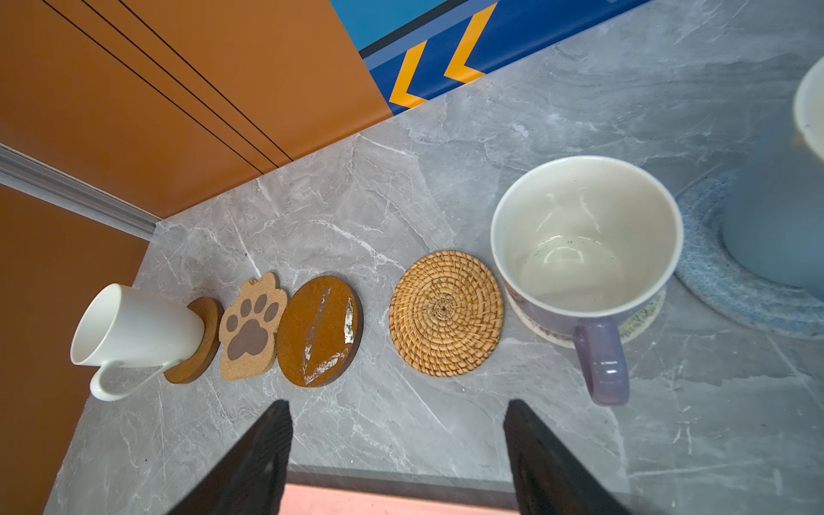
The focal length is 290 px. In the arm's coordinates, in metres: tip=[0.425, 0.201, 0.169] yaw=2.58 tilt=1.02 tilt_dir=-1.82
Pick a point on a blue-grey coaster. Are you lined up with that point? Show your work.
Blue-grey coaster: pixel (722, 286)
Spot straight below the gripper: (493, 411)
Error right in the image ≈ 0.154 m
Error up in the image ≈ 0.065 m
Image right, in the arm's axes = (cos(yaw), sin(yaw)) = (cos(2.58), sin(2.58)) = (-0.846, 0.533)
Image up, in the arm's axes = (-sin(yaw), cos(yaw)) = (-0.533, -0.846)
Move = error right * image right + error up * image up = 0.154 * (-0.846, 0.533) + 0.065 * (-0.533, -0.846) = (-0.165, 0.027) m
Goal = tip + move = (0.425, 0.201) + (-0.165, 0.027) = (0.260, 0.228) m
Distance to move = sqrt((-0.165)^2 + 0.027^2) = 0.167 m
Lined up (within 0.02 m)? 0.167 >= 0.02, so no
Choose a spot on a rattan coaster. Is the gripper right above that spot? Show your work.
Rattan coaster: pixel (446, 312)
Spot straight below the gripper: (493, 411)
Error right in the image ≈ -0.029 m
Error up in the image ≈ 0.074 m
Image right, in the arm's axes = (cos(yaw), sin(yaw)) = (cos(2.58), sin(2.58)) = (-0.846, 0.533)
Image up, in the arm's axes = (-sin(yaw), cos(yaw)) = (-0.533, -0.846)
Move = error right * image right + error up * image up = -0.029 * (-0.846, 0.533) + 0.074 * (-0.533, -0.846) = (-0.015, -0.078) m
Goal = tip + move = (0.425, 0.201) + (-0.015, -0.078) = (0.410, 0.123) m
Distance to move = sqrt((-0.015)^2 + (-0.078)^2) = 0.079 m
Lined up (within 0.02 m)? 0.079 >= 0.02, so no
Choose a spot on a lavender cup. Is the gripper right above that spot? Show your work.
Lavender cup: pixel (583, 249)
Spot straight below the gripper: (493, 411)
Error right in the image ≈ 0.087 m
Error up in the image ≈ 0.103 m
Image right, in the arm's axes = (cos(yaw), sin(yaw)) = (cos(2.58), sin(2.58)) = (-0.846, 0.533)
Image up, in the arm's axes = (-sin(yaw), cos(yaw)) = (-0.533, -0.846)
Move = error right * image right + error up * image up = 0.087 * (-0.846, 0.533) + 0.103 * (-0.533, -0.846) = (-0.129, -0.041) m
Goal = tip + move = (0.425, 0.201) + (-0.129, -0.041) = (0.296, 0.160) m
Distance to move = sqrt((-0.129)^2 + (-0.041)^2) = 0.135 m
Lined up (within 0.02 m)? 0.135 >= 0.02, so no
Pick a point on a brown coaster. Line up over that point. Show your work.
Brown coaster: pixel (198, 352)
Spot straight below the gripper: (493, 411)
Error right in the image ≈ -0.367 m
Error up in the image ≈ 0.065 m
Image right, in the arm's axes = (cos(yaw), sin(yaw)) = (cos(2.58), sin(2.58)) = (-0.846, 0.533)
Image up, in the arm's axes = (-sin(yaw), cos(yaw)) = (-0.533, -0.846)
Move = error right * image right + error up * image up = -0.367 * (-0.846, 0.533) + 0.065 * (-0.533, -0.846) = (0.276, -0.251) m
Goal = tip + move = (0.425, 0.201) + (0.276, -0.251) = (0.701, -0.050) m
Distance to move = sqrt(0.276^2 + (-0.251)^2) = 0.373 m
Lined up before the move (within 0.02 m)? 0.373 >= 0.02, so no
